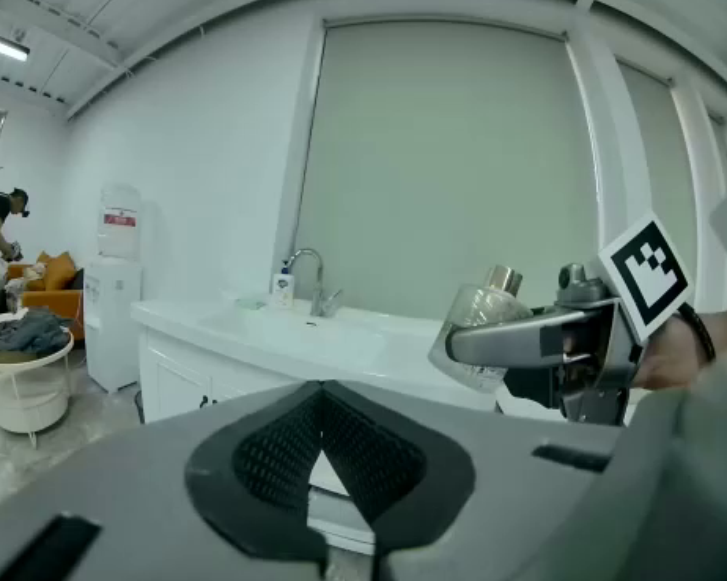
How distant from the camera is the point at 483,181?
1.031 m

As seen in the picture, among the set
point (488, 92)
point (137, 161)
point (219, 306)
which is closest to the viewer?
point (219, 306)

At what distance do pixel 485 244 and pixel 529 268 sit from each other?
243mm

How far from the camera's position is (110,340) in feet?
3.098

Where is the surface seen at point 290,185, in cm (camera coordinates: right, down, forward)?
(-34.0, -50.9, 103.3)

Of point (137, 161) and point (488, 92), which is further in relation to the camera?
point (137, 161)

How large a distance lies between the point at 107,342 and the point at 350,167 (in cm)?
175.9

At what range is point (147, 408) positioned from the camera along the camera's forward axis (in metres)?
0.614

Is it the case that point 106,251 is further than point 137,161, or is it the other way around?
point 137,161

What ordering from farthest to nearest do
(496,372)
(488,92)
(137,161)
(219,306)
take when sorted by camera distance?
(137,161), (488,92), (219,306), (496,372)

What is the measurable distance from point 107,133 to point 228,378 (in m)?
2.807

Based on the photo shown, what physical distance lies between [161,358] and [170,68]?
226.0cm

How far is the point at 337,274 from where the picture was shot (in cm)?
114.6

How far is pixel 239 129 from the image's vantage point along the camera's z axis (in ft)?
3.225

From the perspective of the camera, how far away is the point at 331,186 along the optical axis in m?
1.118

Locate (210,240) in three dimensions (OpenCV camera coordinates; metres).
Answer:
(-0.792, -0.256, 1.050)

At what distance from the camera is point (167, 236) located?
1.096 metres

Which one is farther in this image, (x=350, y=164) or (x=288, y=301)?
(x=350, y=164)

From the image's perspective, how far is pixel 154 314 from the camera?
1.786ft

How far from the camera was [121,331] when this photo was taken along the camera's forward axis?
102.3 centimetres

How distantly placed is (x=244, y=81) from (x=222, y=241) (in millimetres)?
987

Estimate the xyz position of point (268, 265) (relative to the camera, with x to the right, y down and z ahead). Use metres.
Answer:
(-0.429, -0.111, 1.011)

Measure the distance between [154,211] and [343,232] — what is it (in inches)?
49.06
